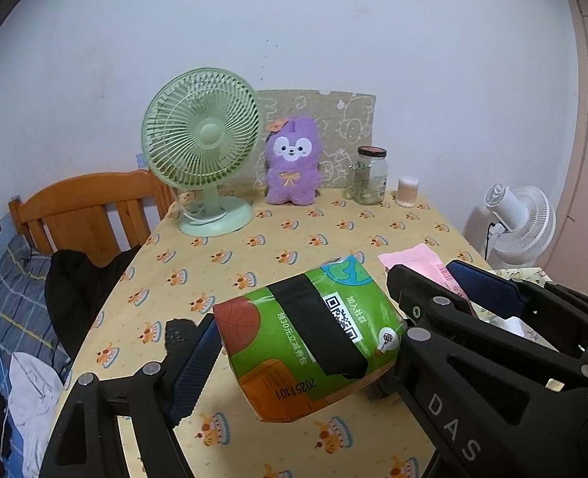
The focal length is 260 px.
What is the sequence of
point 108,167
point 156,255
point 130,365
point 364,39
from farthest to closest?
point 108,167, point 364,39, point 156,255, point 130,365

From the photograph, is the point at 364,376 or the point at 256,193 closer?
the point at 364,376

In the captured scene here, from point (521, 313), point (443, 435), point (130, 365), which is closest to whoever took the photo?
point (443, 435)

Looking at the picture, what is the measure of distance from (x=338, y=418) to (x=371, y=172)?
53.7 cm

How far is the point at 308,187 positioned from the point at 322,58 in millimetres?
354

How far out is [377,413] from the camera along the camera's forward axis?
205 mm

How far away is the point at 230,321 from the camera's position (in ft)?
0.315

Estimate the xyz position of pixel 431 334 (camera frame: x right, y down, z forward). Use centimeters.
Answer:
(3.9, 2.7, 6.2)

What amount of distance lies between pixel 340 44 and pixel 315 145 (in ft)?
0.982

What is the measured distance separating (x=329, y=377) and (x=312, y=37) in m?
0.714

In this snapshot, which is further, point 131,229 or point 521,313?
point 131,229

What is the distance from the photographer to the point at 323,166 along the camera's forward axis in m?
0.700

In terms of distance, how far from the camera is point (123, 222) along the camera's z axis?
71.4cm

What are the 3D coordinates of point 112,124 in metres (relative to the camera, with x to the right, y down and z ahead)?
(-0.555, -0.351, 0.570)

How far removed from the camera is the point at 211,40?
490mm

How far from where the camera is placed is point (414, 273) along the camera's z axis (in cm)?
10.9

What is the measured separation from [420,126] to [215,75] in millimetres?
586

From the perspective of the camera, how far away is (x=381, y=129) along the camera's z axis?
646mm

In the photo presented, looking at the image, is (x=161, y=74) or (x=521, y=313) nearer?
(x=521, y=313)

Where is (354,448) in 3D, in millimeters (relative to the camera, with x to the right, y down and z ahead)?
(54, 197, 175)

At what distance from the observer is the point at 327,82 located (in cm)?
57.6

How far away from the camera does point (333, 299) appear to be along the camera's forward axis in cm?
10.5

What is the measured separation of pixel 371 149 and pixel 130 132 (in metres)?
0.682
